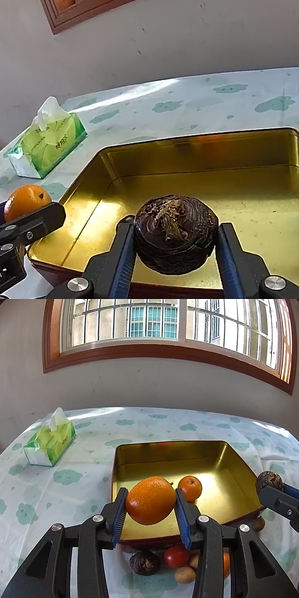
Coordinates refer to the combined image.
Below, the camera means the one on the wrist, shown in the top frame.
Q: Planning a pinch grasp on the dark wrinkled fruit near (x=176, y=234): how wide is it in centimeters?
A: Side to side, the width of the dark wrinkled fruit near (x=176, y=234) is about 3.3 cm.
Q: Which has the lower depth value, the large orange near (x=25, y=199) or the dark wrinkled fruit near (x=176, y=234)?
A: Comparing how far the large orange near (x=25, y=199) and the dark wrinkled fruit near (x=176, y=234) are from the camera, the nearer is the dark wrinkled fruit.
